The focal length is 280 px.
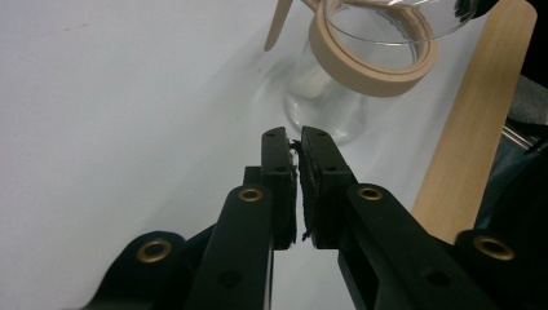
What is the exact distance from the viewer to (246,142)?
0.230 meters

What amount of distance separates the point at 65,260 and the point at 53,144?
83mm

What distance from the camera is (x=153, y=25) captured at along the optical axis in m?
0.257

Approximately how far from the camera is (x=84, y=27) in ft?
0.791

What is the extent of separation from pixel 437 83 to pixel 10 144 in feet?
1.259

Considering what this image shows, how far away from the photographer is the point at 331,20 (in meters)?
0.169

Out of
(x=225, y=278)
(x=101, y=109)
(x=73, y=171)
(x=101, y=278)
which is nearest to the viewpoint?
(x=225, y=278)

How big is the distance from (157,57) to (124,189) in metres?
0.119

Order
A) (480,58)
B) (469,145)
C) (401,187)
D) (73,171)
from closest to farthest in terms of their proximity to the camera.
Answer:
(73,171) → (401,187) → (469,145) → (480,58)

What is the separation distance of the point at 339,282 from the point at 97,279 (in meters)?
0.160

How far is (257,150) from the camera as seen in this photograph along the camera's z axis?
0.229 metres

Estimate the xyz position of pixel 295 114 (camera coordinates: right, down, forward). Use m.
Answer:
(0.018, -0.036, 0.246)

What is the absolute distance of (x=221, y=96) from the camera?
24.2cm

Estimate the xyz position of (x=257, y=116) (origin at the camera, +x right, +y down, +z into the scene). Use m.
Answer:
(-0.014, -0.033, 0.241)

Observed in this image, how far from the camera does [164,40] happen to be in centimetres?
25.2

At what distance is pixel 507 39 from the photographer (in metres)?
0.367

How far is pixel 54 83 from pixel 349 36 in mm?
223

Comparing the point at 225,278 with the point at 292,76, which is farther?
the point at 292,76

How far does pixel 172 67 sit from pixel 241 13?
9.6 centimetres

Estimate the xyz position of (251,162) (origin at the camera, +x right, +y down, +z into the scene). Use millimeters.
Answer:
(-18, 5, 224)

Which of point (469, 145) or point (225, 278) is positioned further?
point (469, 145)

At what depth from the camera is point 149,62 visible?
0.240 metres

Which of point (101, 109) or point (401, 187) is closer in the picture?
point (101, 109)
